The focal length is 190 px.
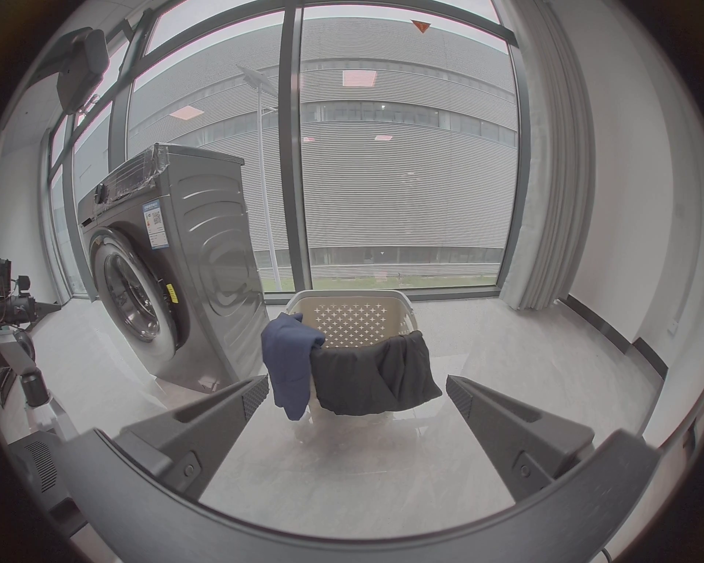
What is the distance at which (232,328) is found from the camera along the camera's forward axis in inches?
22.20

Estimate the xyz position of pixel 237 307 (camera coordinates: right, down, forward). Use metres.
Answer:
(-0.396, 0.089, 0.600)

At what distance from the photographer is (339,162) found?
0.949m

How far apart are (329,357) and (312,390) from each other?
6.51 inches

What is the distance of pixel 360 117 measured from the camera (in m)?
0.842

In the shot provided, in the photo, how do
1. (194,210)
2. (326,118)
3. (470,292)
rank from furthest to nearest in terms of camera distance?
(470,292)
(326,118)
(194,210)

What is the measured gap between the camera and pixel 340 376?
0.438 meters

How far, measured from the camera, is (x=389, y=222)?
1105 millimetres

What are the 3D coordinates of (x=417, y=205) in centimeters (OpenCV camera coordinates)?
(39.1, -45.7, 106.4)

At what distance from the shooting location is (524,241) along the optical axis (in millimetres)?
922

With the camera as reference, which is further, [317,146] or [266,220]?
[266,220]

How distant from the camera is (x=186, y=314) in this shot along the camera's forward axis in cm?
40.3

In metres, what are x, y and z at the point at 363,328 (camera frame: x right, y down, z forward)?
(0.042, 0.176, 0.712)

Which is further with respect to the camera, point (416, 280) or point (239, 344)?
point (416, 280)

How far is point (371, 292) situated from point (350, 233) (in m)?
0.579

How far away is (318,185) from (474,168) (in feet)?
3.184

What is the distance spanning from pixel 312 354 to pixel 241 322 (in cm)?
35.4

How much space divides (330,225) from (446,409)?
3.495 ft

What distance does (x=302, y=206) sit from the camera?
101.2 cm

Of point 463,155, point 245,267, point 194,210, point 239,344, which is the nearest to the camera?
point 194,210

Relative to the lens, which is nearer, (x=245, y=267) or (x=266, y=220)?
(x=245, y=267)

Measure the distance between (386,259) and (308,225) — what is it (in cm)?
52.4

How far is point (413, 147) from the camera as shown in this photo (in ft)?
3.008
